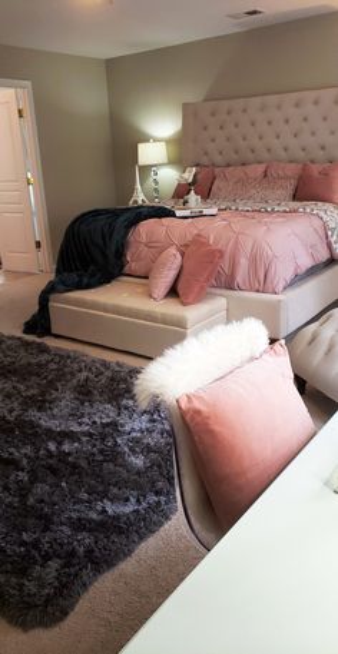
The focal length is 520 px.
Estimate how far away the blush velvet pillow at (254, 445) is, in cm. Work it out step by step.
Endpoints: (183, 395), (232, 525)
True size ≈ 29.4 cm
Size in pixels = √((232 − 183)² + (525 − 395)²) = 139 px
Distance from the camera = focal length × true size ÷ size in pixels = 520 × 29.4 ÷ 139 = 110.0 cm
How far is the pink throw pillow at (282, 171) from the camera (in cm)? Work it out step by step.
Endpoints: (266, 170), (300, 171)
True size ≈ 33.6 cm
Size in pixels = √((300 − 266)² + (171 − 170)²) = 34 px
Distance from the camera = focal length × true size ÷ size in pixels = 520 × 33.6 ÷ 34 = 513.9 cm
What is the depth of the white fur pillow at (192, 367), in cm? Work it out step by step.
Endpoints: (135, 394), (264, 325)
True size ≈ 32.4 cm
Size in pixels = √((264 − 135)² + (394 − 325)²) = 146 px
Distance from the camera = focal length × true size ÷ size in pixels = 520 × 32.4 ÷ 146 = 115.4 cm
